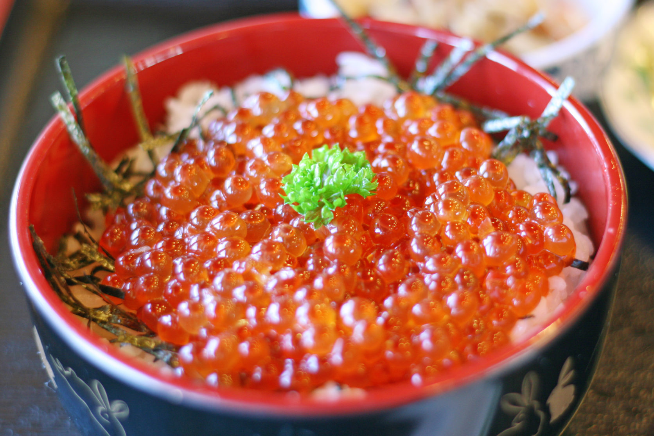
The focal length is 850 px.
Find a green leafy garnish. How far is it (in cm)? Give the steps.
Position in the image: (327, 182)
Opposite edges: (286, 203), (369, 162)
Apparent size = √((369 − 286)² + (203 − 162)²) = 93 px
True size ≈ 2.0 cm
Depth = focal length × true size ÷ apparent size = 850 × 2.0 ÷ 93 = 18.3 cm
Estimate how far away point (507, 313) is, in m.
0.170
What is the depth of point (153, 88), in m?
0.230
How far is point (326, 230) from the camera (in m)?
0.178
